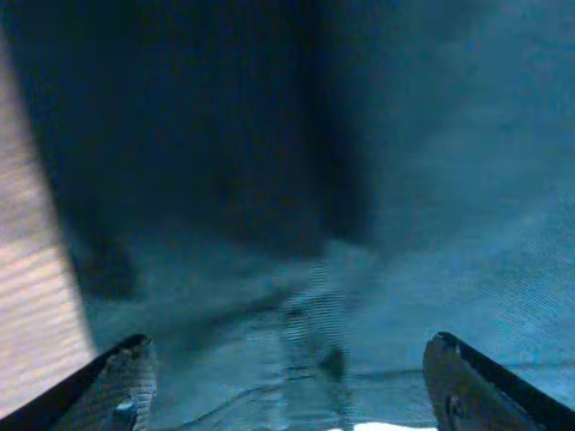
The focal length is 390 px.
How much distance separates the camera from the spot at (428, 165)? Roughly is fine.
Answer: About 5 inches.
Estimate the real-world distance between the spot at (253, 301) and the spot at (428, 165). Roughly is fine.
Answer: About 3 inches.
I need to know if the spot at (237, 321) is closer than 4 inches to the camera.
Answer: No.
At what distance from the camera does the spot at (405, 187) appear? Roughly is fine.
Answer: About 5 inches.
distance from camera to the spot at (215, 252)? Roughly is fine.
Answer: About 5 inches.
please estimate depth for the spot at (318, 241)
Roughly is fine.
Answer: About 5 inches.
